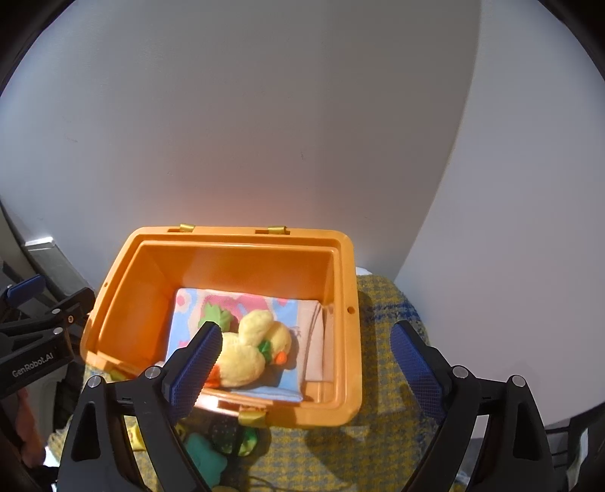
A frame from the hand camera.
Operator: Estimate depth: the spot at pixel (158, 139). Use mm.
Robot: 237
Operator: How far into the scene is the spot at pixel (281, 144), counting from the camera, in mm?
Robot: 277
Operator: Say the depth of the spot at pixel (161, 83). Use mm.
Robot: 179
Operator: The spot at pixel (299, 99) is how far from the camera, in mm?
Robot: 230
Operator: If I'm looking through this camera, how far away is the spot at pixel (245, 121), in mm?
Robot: 243
